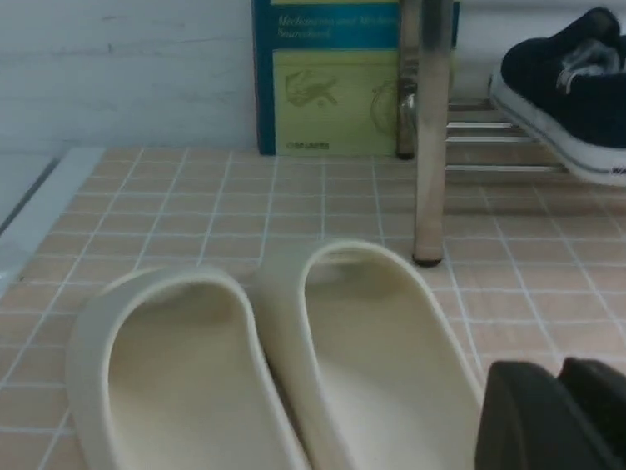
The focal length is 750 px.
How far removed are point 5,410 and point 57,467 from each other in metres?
0.06

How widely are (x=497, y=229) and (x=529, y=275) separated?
7.4cm

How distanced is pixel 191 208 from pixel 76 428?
1.018 ft

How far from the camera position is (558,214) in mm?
658

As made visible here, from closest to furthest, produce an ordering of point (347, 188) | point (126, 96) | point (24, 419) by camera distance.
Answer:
point (24, 419) < point (347, 188) < point (126, 96)

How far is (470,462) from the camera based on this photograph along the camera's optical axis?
0.37m

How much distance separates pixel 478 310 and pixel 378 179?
231 millimetres

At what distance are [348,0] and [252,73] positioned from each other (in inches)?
5.12

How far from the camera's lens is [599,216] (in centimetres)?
65.5

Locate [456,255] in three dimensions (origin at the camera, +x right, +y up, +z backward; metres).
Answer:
(0.111, -0.016, -0.596)

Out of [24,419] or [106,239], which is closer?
[24,419]

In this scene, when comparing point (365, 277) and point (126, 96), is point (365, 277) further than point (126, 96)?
No

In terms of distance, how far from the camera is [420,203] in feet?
1.81

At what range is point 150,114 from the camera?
806 millimetres

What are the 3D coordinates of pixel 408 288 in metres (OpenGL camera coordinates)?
(0.054, -0.031, -0.436)

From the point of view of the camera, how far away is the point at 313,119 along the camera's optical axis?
2.511 feet

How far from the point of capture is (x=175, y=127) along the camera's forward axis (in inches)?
31.94

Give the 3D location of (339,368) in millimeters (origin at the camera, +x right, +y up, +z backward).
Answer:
(15, -77, -437)

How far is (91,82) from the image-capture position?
0.79m

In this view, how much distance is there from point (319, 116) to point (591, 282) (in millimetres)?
320

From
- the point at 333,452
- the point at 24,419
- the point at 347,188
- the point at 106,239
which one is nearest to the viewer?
the point at 333,452

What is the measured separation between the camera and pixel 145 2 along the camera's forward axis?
0.75 metres
